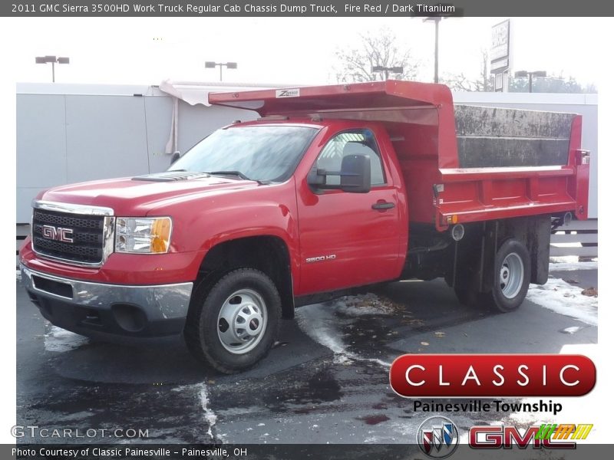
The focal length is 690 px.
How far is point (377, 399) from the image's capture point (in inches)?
199

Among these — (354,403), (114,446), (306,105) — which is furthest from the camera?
(306,105)

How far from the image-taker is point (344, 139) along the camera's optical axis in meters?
6.39

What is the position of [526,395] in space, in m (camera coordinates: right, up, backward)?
(1.38, -1.04, -4.32)

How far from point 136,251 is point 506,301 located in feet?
15.4

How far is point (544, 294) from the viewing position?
8977mm

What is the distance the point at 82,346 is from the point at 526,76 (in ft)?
54.1

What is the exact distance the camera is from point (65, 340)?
6473 mm

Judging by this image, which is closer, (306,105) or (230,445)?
(230,445)

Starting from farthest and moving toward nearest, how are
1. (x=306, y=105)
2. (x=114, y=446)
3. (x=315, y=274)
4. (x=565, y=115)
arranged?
(x=565, y=115) → (x=306, y=105) → (x=315, y=274) → (x=114, y=446)

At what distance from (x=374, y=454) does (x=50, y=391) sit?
252cm

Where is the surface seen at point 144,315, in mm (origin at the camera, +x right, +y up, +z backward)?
(-1163, -613, -4922)

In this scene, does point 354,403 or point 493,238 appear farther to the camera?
point 493,238

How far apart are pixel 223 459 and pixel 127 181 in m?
2.83

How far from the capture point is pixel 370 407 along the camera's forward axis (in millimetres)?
4898

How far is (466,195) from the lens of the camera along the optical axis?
7.22 m

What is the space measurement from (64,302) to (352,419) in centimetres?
232

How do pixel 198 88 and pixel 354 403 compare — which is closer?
pixel 354 403

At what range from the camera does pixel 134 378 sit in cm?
542

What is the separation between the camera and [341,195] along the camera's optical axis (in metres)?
6.07

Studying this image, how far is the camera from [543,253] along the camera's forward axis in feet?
27.5

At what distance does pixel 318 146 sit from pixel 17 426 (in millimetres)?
3265

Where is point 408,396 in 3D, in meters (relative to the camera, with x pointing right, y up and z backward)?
(0.64, -1.05, -4.34)
